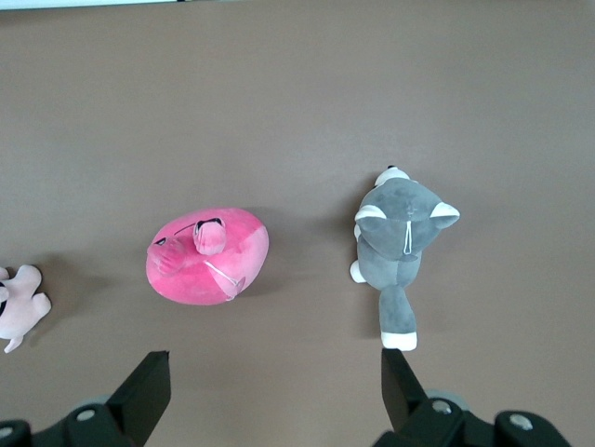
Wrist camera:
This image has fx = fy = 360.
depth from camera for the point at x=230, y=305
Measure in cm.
About 64.5 cm.
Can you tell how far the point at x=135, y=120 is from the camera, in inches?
About 24.2 in.
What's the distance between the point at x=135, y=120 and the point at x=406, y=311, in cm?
About 54.7 cm.
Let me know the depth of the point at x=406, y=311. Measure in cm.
About 54.0 cm.
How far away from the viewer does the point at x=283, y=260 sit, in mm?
About 639 mm.
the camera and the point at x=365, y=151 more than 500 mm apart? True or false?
True.
